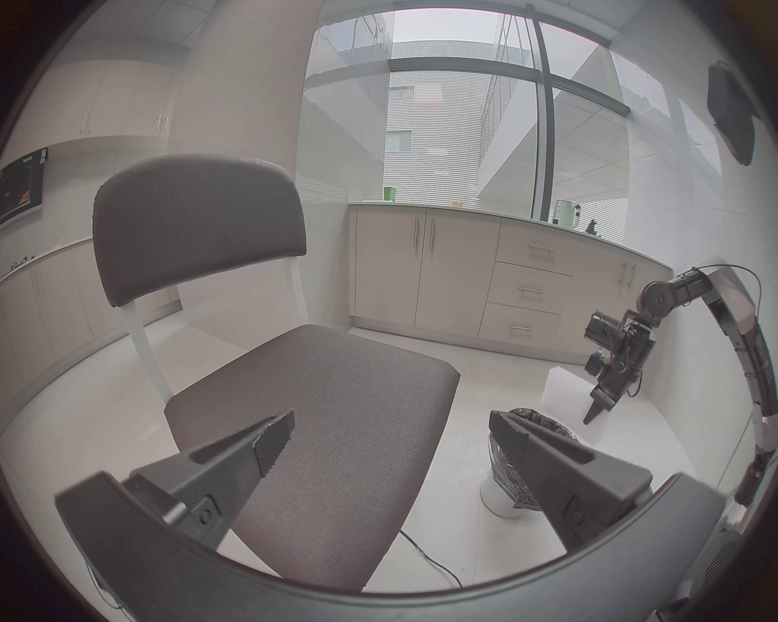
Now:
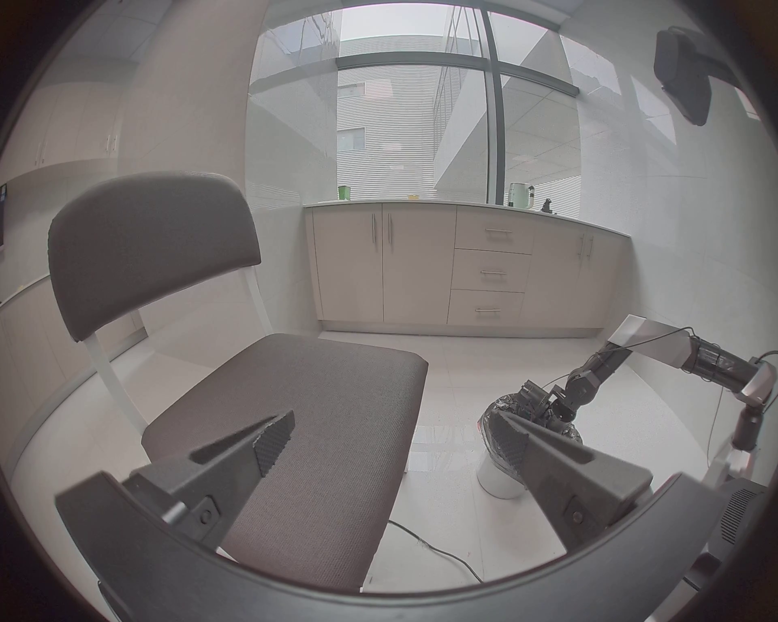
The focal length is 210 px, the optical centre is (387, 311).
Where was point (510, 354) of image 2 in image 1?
[537, 376]
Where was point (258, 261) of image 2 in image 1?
[303, 252]
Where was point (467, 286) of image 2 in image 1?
[502, 300]
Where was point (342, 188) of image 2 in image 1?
[387, 189]
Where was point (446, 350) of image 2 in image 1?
[473, 363]
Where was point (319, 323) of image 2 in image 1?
[351, 319]
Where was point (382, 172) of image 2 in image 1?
[427, 176]
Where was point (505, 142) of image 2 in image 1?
[554, 157]
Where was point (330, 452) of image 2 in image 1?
[356, 449]
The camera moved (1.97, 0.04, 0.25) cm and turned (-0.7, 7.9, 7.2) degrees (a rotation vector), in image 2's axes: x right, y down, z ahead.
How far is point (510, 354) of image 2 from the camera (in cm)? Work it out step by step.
Same point in image 1: (537, 376)
Lens distortion: too large to triangulate
Estimated depth: about 110.6 cm
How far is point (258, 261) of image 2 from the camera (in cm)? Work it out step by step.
Same point in image 1: (303, 252)
Lens distortion: too large to triangulate
Estimated depth: about 41.6 cm
